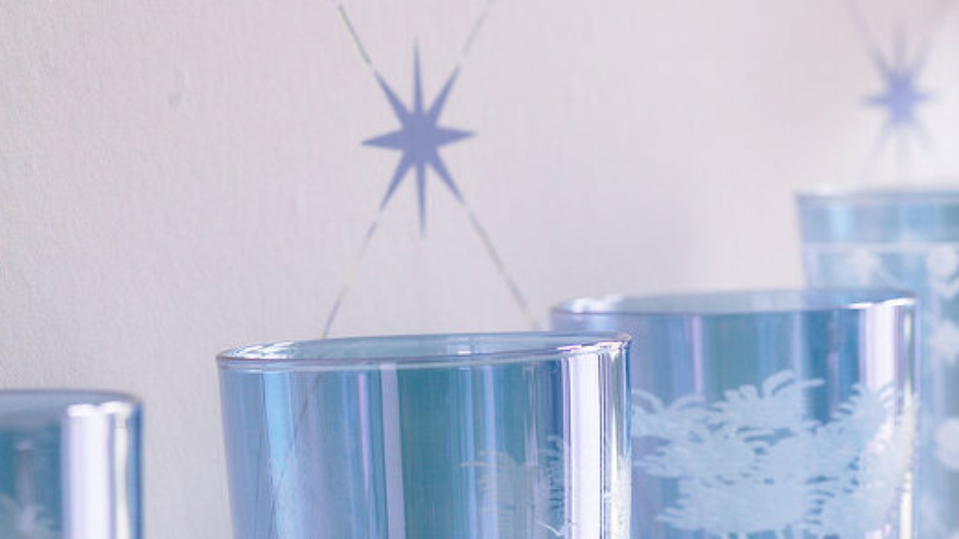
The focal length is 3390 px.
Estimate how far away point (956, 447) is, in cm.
76.8
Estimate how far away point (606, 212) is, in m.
0.79
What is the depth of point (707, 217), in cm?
81.2
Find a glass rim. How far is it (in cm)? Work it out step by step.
Position in the image: (416, 350)
Edge pixels: (218, 359), (623, 343)
Size in the image = √((623 − 218)² + (359 − 343)²) = 405 px
Actual size ≈ 7.8 cm
Distance from the camera = focal length × actual size / size in the image = 3390 × 7.8 / 405 = 65.3 cm
